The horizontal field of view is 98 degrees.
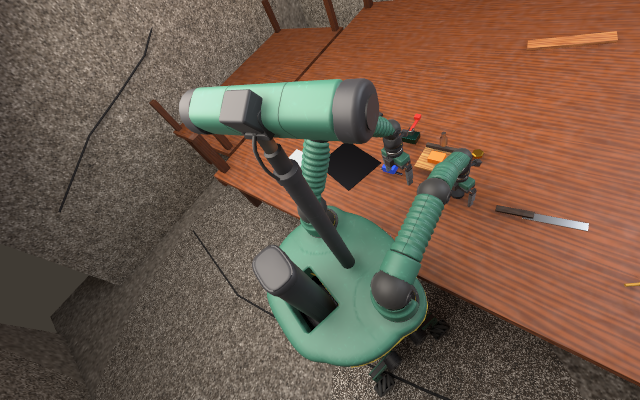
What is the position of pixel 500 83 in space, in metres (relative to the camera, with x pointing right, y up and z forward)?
(0.999, 0.645, 1.552)

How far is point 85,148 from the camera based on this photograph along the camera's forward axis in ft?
7.435

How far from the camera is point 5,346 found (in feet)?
7.242

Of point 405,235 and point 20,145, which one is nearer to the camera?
point 405,235

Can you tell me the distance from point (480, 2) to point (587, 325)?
219.3 cm

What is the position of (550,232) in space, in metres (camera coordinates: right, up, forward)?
(0.872, -0.123, 1.062)

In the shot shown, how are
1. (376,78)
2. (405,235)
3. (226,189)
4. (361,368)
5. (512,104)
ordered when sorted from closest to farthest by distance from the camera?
(405,235) < (512,104) < (361,368) < (376,78) < (226,189)

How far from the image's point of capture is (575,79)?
4.596 ft

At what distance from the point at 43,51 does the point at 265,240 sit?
6.902 ft

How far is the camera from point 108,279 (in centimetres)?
277.8

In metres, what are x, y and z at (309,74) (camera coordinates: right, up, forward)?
(-0.086, 1.028, 2.299)

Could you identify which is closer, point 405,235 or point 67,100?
point 405,235

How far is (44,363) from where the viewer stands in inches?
90.66

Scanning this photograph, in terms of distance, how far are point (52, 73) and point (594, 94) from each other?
333.1 centimetres

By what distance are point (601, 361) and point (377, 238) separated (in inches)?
28.86

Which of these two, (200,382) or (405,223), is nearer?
(405,223)

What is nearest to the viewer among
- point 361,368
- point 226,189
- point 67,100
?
point 361,368

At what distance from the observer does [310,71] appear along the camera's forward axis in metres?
2.320

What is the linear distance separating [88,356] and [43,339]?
443 millimetres

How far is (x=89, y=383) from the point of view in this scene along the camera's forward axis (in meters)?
2.372

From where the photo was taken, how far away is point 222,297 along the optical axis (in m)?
2.396

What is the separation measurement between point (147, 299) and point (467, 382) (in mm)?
2698

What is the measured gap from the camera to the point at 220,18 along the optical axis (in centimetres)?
280.8
